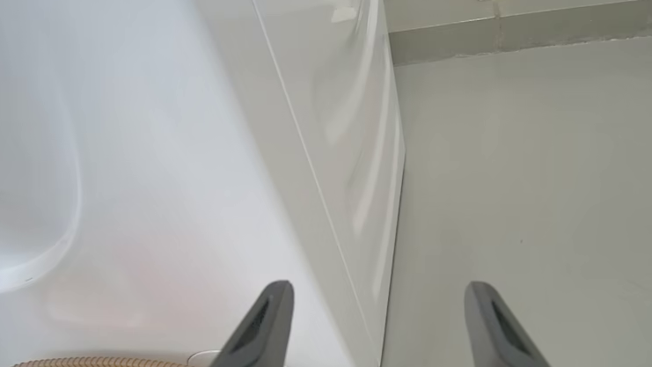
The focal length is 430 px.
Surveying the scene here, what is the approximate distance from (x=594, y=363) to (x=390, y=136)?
0.359 meters

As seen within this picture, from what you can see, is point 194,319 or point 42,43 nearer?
point 42,43

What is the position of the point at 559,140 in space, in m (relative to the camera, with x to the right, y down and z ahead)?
(0.368, -0.069, 0.669)

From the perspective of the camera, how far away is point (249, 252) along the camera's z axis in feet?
0.856

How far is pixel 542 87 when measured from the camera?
800mm

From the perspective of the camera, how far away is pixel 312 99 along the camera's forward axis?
289 mm

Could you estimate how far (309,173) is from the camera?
0.892 ft

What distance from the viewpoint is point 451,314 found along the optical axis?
47.1cm

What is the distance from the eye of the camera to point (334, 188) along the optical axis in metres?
0.319

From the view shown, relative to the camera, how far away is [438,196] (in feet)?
2.087

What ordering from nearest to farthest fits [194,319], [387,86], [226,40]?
[226,40] → [194,319] → [387,86]

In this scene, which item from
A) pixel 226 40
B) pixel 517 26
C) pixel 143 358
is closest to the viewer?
pixel 226 40

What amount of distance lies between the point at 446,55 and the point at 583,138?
0.404 m

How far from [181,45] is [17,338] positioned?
38.3 centimetres

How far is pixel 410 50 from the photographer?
98.1cm

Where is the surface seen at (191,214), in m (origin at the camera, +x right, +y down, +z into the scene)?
(-0.075, 0.018, 0.249)

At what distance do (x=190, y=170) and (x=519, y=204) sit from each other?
48.9cm

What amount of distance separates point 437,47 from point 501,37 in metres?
0.131

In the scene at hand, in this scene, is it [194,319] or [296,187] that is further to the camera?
[194,319]

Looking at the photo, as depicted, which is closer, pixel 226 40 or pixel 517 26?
pixel 226 40

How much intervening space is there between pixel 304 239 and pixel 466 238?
36.4 cm

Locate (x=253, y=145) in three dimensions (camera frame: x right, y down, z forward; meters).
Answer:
(-0.034, -0.017, 0.212)

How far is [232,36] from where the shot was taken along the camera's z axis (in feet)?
0.655
